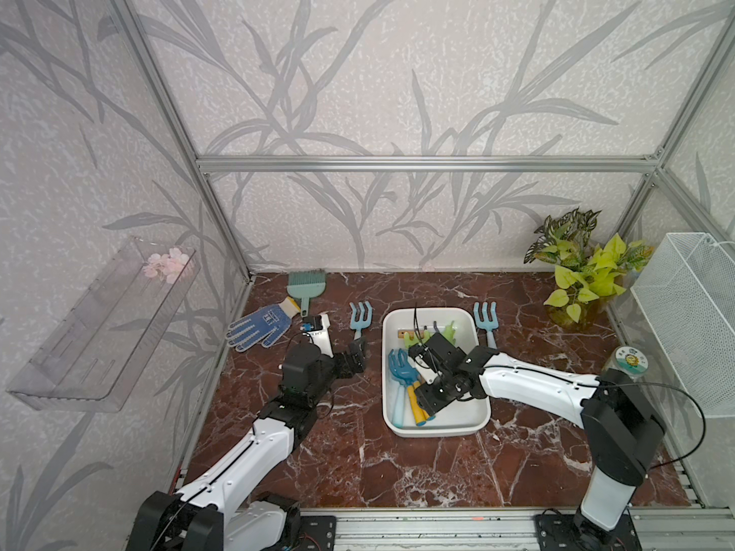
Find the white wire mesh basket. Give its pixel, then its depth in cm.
(720, 365), 94.5 cm
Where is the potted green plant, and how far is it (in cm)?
(586, 273), 91.1 cm
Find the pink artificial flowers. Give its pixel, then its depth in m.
(167, 266), 0.783 m
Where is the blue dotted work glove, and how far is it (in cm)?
(272, 321), 109.9 cm
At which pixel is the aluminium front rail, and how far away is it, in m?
(392, 535), 0.764 m
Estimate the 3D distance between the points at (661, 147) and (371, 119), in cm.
72.7
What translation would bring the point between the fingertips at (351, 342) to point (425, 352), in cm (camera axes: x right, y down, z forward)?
16.3, 0.4, -13.3
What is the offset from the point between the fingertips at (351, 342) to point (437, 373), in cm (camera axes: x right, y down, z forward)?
18.6, 4.6, -13.0
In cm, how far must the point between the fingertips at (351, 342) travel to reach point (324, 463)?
28.2
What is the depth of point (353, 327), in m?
1.082
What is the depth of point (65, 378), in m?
0.621
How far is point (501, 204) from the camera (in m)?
1.083
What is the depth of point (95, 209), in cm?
67.8
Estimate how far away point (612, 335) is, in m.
1.078
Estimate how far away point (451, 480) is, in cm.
82.4
